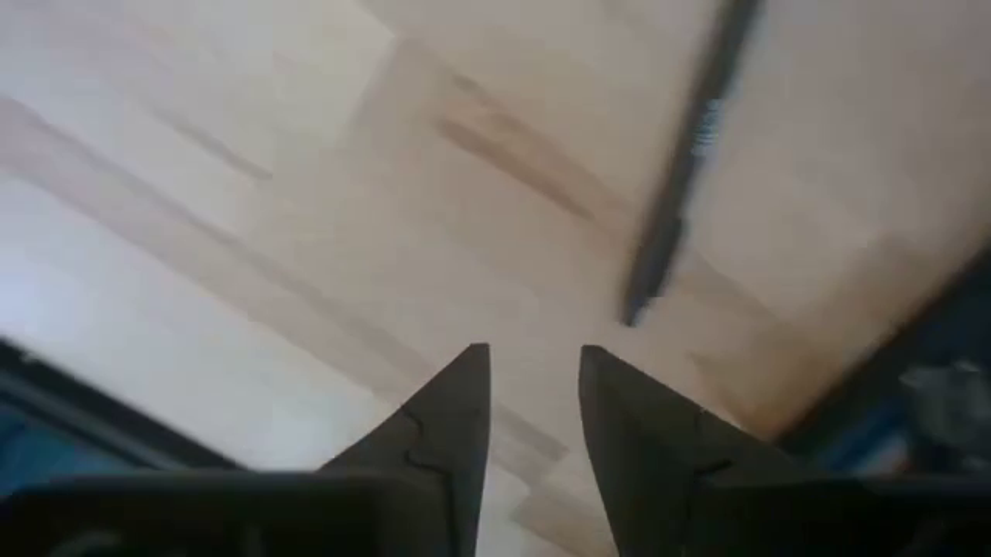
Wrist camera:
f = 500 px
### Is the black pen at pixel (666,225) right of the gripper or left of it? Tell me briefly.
To grasp the black pen at pixel (666,225), the jaws have to slide right.

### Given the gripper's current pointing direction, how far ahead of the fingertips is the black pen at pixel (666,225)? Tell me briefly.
The approach-axis offset between the TCP and the black pen at pixel (666,225) is 8.2 cm.

